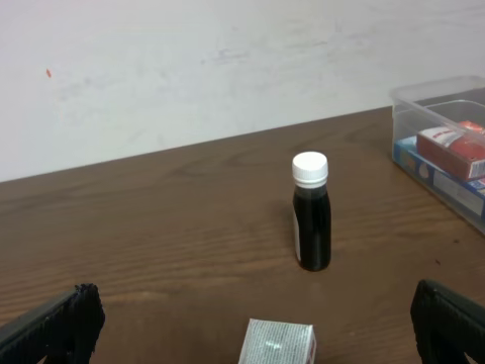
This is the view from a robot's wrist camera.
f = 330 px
An arrow drawn on the photo from the white cap near (x=310, y=161) to the red pack points which way horizontally, left or right? Return JSON.
Answer: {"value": "right"}
If you stood behind the camera looking the way it points, which hand would be on the side of the red pack: left or right? Return JSON.
Answer: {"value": "right"}
